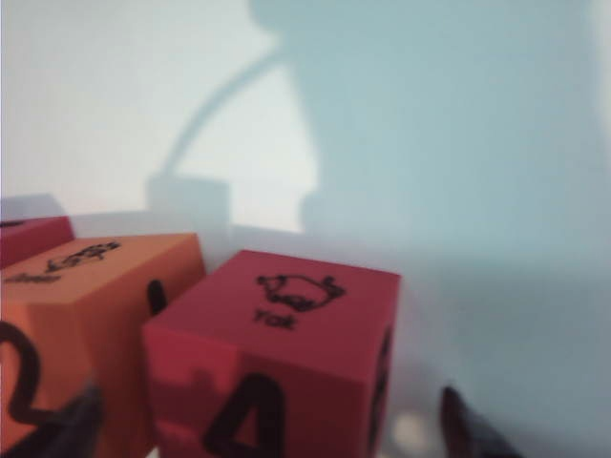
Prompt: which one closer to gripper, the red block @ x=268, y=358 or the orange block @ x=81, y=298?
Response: the red block

